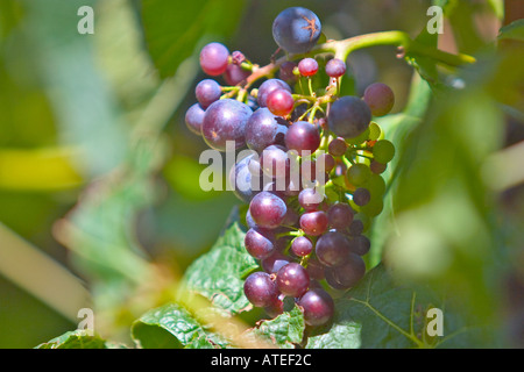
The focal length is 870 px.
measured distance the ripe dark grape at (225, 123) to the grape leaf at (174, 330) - 2.7 in
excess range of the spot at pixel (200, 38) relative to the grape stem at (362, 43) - 3.3 in
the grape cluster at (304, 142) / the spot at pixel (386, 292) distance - 2.1 in
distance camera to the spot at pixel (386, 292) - 10.3 in
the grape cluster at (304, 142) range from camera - 9.6 in
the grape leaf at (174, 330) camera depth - 10.9 in
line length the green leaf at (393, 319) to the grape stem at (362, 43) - 3.3 in
